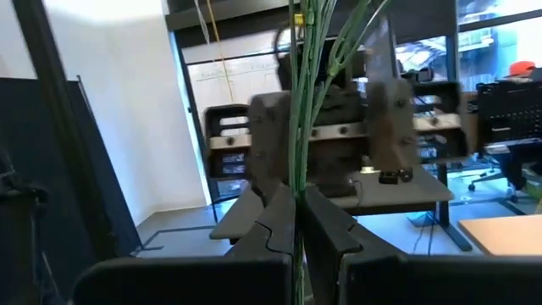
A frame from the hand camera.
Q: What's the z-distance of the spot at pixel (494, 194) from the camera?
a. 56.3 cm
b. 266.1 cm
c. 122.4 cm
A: b.
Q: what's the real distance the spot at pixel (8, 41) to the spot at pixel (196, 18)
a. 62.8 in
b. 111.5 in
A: a.
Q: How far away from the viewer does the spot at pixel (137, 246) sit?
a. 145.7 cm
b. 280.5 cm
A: b.
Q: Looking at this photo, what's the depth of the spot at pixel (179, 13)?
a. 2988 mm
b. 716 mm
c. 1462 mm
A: a.
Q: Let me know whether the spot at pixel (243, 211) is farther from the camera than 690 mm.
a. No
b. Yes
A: b.
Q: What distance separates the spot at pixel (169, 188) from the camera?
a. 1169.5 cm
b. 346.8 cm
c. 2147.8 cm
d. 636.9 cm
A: b.
